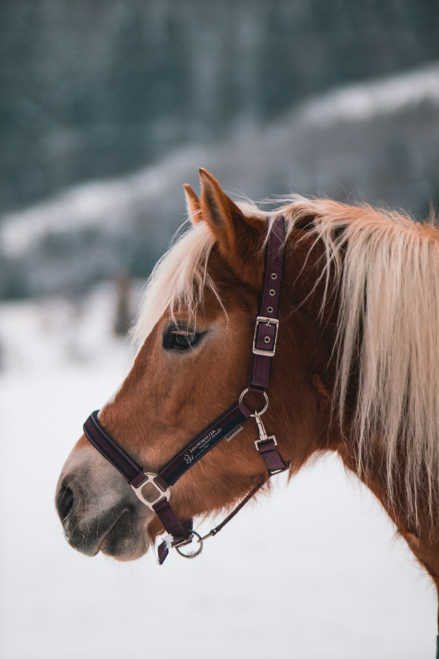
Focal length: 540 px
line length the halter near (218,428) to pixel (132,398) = 13.7 cm
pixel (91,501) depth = 81.6 cm
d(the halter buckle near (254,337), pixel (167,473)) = 24.3 cm
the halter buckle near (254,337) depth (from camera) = 76.7 cm
